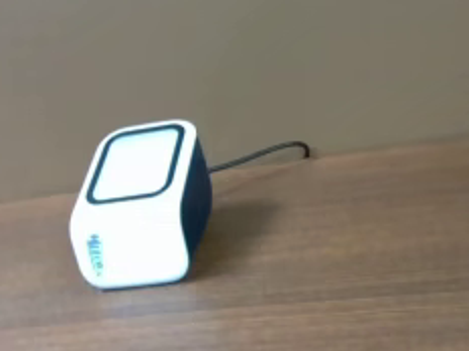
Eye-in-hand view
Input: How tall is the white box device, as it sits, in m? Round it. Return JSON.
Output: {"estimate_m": 0.09}
